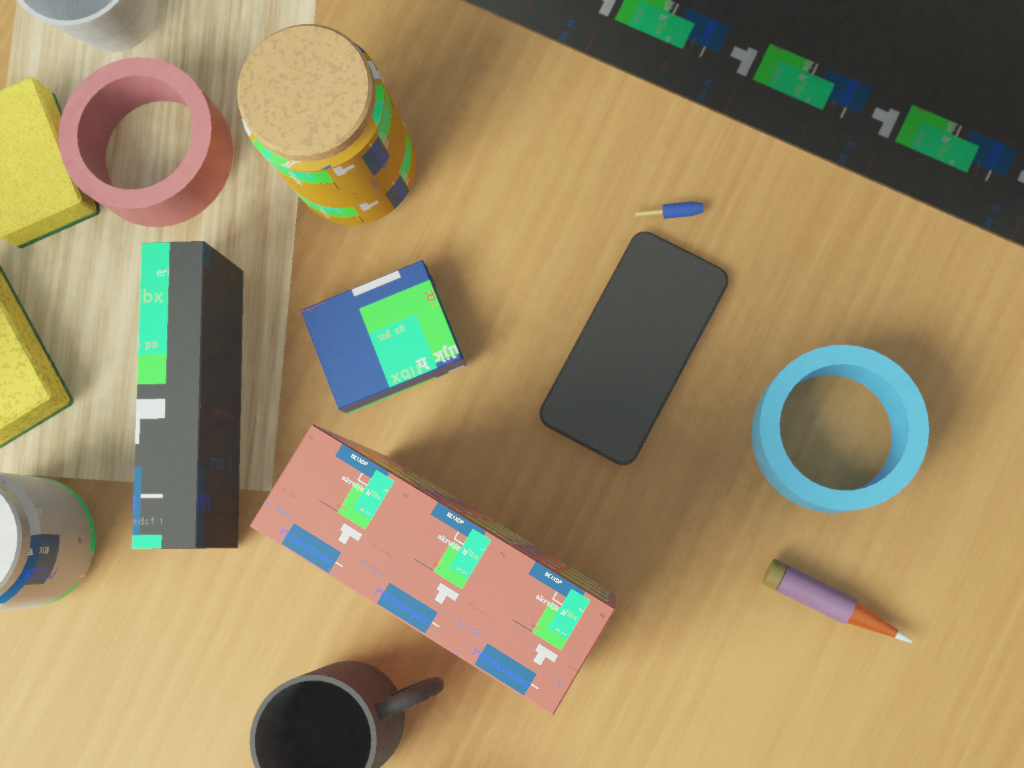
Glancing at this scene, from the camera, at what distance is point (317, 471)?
2.080ft

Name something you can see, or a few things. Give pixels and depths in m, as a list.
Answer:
- jar (327, 123): 0.717 m

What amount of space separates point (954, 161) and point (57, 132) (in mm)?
1064

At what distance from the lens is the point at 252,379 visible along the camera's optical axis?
85.4 cm

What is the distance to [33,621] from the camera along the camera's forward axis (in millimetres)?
845

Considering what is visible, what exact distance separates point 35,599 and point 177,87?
335mm

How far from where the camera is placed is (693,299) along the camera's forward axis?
83.1 cm

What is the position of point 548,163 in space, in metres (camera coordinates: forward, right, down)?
(0.858, 0.024, -0.146)

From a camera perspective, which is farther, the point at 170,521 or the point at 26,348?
the point at 26,348

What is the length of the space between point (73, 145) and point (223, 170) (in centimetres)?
9.5

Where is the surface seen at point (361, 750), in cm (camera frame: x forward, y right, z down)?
(81.4, -9.5, 23.0)

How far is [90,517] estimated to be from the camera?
0.843 m

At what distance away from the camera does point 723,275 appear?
32.72 inches

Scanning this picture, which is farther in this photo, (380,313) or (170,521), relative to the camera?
(380,313)

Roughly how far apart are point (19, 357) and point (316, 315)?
0.631 ft

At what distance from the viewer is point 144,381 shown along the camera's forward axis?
0.772 m

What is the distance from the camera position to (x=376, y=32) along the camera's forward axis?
0.880 meters

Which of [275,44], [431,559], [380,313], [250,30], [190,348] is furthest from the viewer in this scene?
[250,30]
